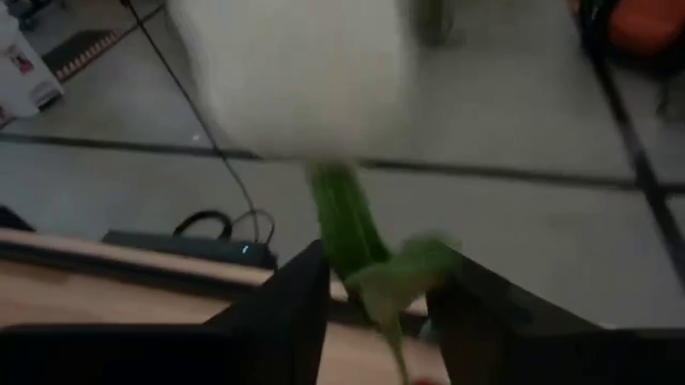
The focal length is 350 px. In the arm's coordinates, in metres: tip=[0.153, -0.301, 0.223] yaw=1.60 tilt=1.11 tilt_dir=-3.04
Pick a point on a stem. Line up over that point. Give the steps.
Stem: at (348, 231)
Spot straight below the gripper: (378, 254)
Gap right in the picture ≈ -0.006 m
Gap up in the picture ≈ -0.010 m (measured in the arm's xy plane; from this camera angle, the point appears above the landing spot)
Picture right, in the arm's axes = (cos(yaw), sin(yaw)) = (cos(1.60), sin(1.60)) = (-0.029, 1.000)
Picture up, in the arm's axes = (-sin(yaw), cos(yaw)) = (-1.000, -0.029)
Move = gap right · picture right + gap up · picture up = -0.006 · (-0.029, 1.000) + (-0.010) · (-1.000, -0.029) = (0.010, -0.006) m
Target = tip + move = (0.153, -0.301) + (0.010, -0.006) = (0.163, -0.307) m
Distance to move = √(0.010² + (-0.006)²) = 0.012 m
Lined up already (within 0.02 m)? 0.012 < 0.02, so yes
